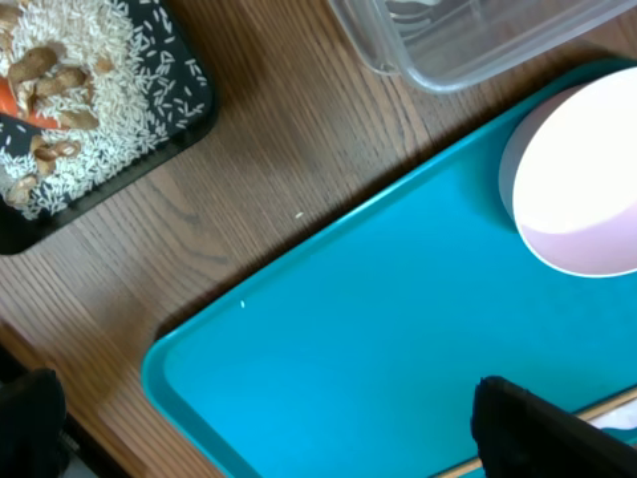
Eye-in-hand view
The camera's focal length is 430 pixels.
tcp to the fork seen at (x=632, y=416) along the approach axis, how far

The remaining forward travel before the fingers are even with the fork seen at (x=632, y=416) is 181 millimetres.

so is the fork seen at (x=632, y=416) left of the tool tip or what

No.

